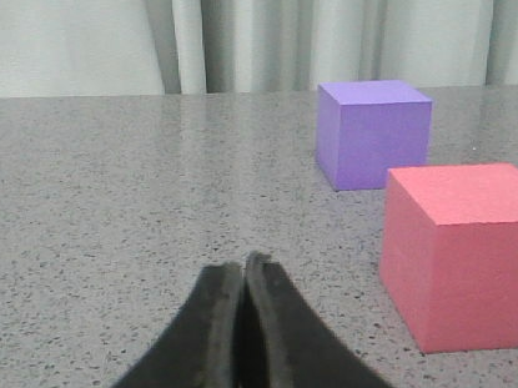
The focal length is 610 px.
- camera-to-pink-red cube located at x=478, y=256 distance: 9 in
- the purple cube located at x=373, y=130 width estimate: 3 in
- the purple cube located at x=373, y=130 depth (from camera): 15 in
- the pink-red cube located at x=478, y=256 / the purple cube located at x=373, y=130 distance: 7 in
